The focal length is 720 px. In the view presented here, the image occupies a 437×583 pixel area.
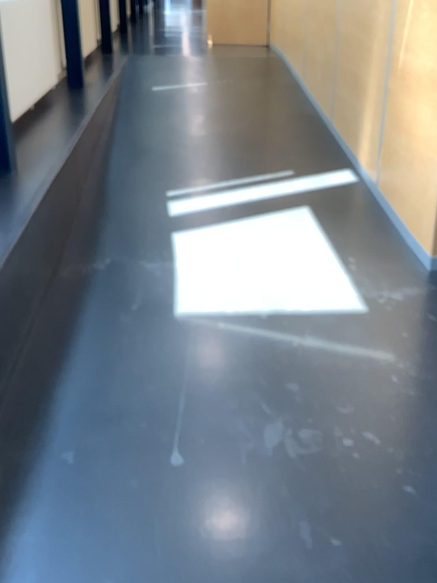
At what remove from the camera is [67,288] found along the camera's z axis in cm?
364

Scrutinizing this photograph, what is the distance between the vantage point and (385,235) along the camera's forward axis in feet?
14.3

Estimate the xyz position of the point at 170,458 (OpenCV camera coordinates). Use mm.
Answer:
(-162, 556, 2431)

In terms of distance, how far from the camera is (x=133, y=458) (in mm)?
2429

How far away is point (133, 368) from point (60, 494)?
2.53 feet

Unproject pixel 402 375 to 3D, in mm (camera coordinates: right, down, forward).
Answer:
(747, 338, 2913)

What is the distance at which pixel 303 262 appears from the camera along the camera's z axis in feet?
13.1

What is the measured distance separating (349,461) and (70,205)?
2.60m

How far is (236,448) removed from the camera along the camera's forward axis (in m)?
2.48

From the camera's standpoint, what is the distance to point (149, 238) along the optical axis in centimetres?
425

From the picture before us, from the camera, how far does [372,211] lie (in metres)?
4.72

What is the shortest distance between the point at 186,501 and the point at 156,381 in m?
0.70

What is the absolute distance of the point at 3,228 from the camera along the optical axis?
310 centimetres

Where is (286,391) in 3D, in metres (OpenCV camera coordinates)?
(0.26, 0.39, 2.80)

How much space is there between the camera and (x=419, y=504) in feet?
7.27
